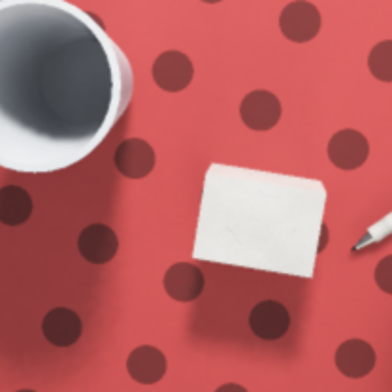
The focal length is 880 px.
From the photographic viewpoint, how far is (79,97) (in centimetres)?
44.1

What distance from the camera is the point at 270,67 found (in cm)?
43.5

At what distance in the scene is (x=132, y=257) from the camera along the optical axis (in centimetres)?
45.4

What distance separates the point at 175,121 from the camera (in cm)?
44.3

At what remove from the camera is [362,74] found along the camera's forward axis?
432mm

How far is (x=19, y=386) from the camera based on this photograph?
1.536 ft

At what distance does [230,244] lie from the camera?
1.323 ft
